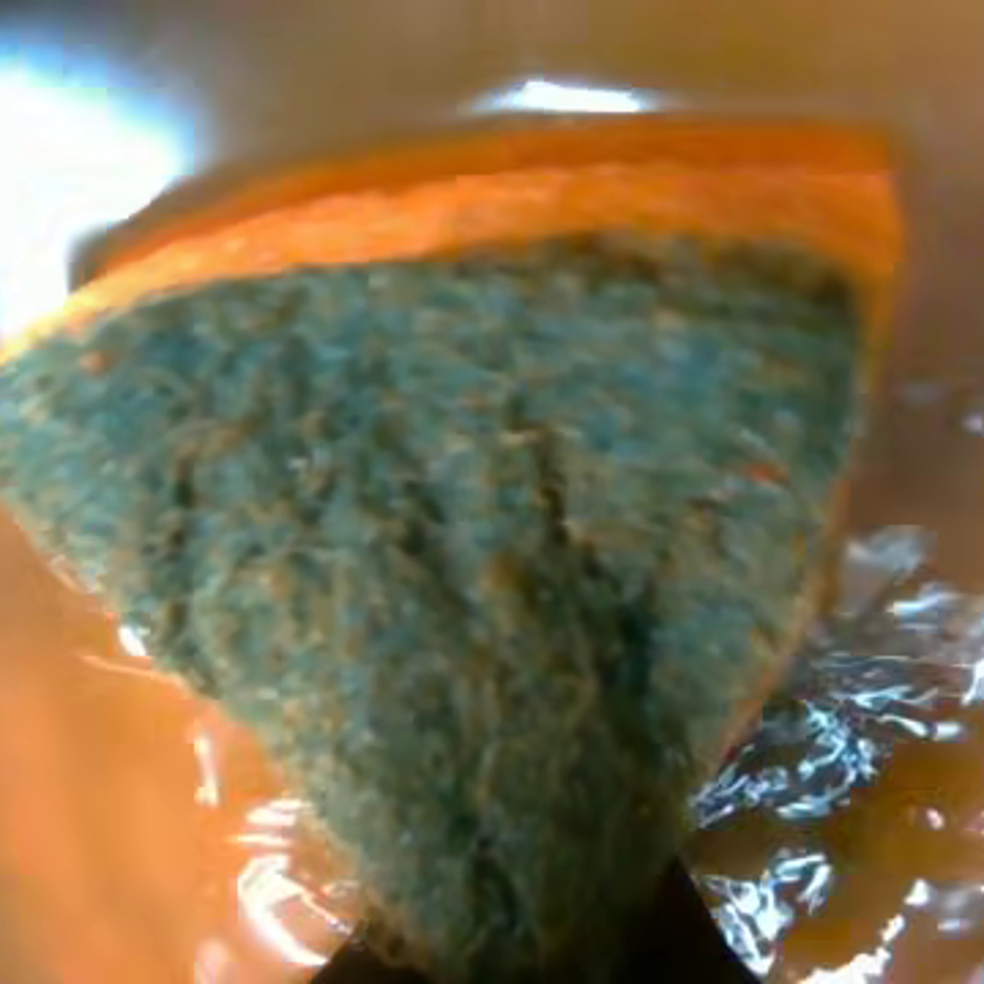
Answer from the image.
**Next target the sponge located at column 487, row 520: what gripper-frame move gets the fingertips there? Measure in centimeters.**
Left by 0 centimeters; up by 4 centimeters; back by 0 centimeters.

